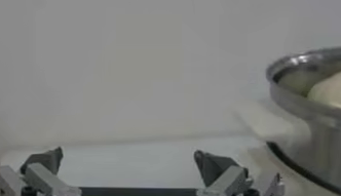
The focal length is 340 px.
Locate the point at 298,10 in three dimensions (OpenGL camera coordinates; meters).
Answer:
(0.241, 0.168, -0.678)

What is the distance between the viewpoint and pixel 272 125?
32.7 cm

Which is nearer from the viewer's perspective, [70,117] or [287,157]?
[287,157]

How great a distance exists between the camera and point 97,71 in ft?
2.29

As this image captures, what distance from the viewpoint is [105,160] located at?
0.67 m

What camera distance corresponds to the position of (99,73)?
0.70m

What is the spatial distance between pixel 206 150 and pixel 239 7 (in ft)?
0.94

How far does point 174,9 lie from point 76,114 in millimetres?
306

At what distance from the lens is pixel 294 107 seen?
12.94 inches

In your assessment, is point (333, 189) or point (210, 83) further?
point (210, 83)

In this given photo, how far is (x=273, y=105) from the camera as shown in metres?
0.36

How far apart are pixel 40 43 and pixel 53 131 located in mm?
201

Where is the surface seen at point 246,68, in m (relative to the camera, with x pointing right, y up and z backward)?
(0.150, 0.061, -0.710)

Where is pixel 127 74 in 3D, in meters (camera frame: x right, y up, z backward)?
(-0.093, 0.050, -0.702)

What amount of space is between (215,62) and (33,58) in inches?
14.93

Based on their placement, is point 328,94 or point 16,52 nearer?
point 328,94

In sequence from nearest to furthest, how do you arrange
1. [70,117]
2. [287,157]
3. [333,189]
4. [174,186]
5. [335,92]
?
[333,189] < [287,157] < [335,92] < [174,186] < [70,117]

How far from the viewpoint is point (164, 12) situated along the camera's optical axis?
66.6 centimetres

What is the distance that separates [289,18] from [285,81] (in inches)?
11.65

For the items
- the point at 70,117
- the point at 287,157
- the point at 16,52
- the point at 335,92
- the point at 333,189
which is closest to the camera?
the point at 333,189

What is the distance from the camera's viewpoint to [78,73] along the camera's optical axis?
0.70 metres

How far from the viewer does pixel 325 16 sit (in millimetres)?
684

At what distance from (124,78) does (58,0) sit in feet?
0.69
